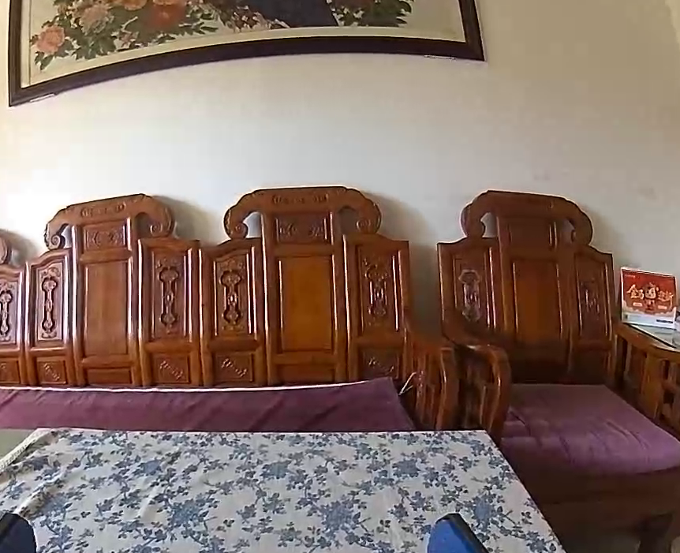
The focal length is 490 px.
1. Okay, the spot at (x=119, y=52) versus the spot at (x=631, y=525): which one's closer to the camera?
The spot at (x=631, y=525), it seems.
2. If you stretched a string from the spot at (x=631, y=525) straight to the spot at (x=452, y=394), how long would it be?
They're about 67.9 cm apart.
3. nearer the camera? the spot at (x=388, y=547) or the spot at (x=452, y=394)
The spot at (x=388, y=547) is closest.
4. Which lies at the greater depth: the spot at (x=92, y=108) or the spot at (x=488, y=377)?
The spot at (x=92, y=108), it's more distant.
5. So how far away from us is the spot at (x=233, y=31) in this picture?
Depth: 159.3 cm.
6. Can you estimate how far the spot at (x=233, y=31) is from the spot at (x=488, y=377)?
Around 141.4 cm, point to point.
